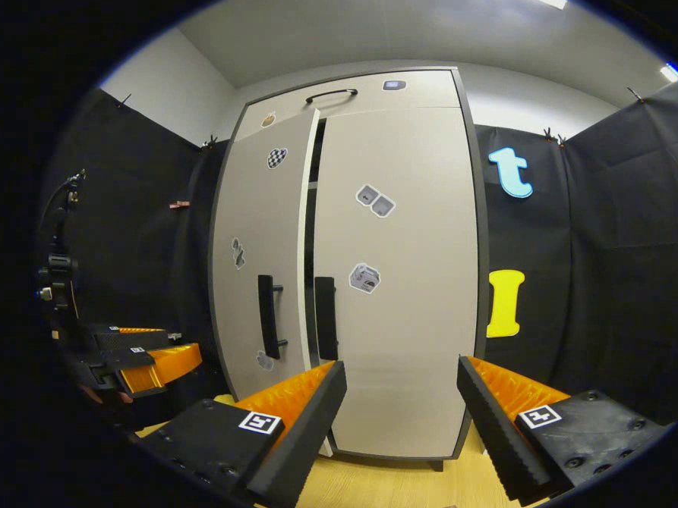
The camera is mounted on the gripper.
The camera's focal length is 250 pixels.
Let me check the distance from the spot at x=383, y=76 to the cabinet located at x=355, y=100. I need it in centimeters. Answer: 10.0 centimeters
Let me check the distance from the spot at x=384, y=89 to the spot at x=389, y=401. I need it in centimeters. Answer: 64.9 centimeters
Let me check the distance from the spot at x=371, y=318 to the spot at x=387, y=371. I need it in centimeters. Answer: 9.9 centimeters
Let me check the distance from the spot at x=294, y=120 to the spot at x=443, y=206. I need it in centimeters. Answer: 26.3 centimeters
